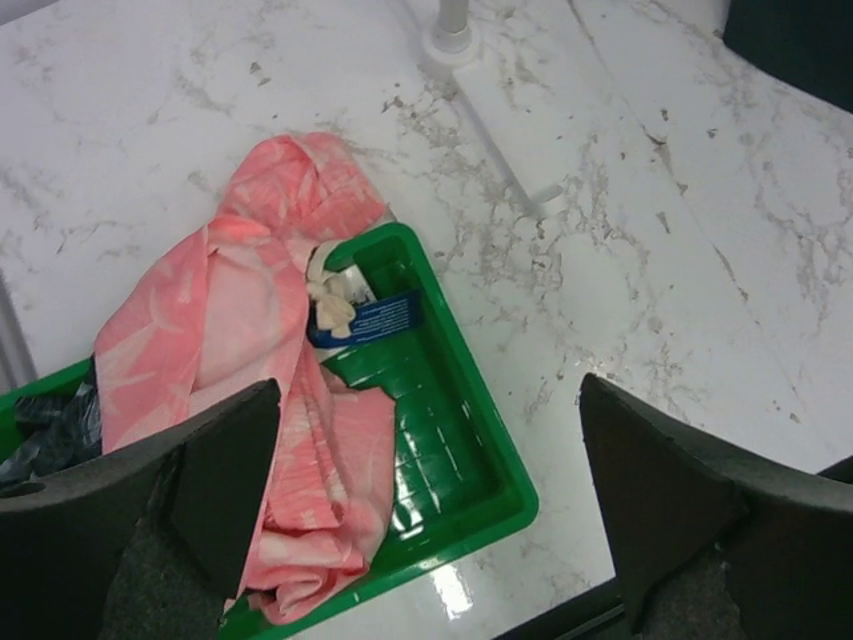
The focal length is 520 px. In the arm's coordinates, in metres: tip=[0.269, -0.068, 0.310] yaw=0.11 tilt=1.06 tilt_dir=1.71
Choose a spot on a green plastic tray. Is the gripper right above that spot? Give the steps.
Green plastic tray: at (463, 487)
Going straight down, the gripper lands at: (448, 408)
Error right in the image ≈ 0.011 m
Error up in the image ≈ -0.065 m
Image right, in the arm's axes = (cos(yaw), sin(yaw)) = (cos(0.11), sin(0.11)) = (0.994, 0.110)
Image up, in the arm's axes = (-sin(yaw), cos(yaw)) = (-0.110, 0.994)
Move = error right · image right + error up · image up = 0.011 · (0.994, 0.110) + (-0.065) · (-0.110, 0.994) = (0.018, -0.063) m
New position = tip + move = (0.269, -0.068) + (0.018, -0.063) = (0.287, -0.131) m
Length of the move = √(0.018² + (-0.063)²) = 0.066 m
Lined up (within 0.02 m)? 0.066 ≥ 0.02, so no
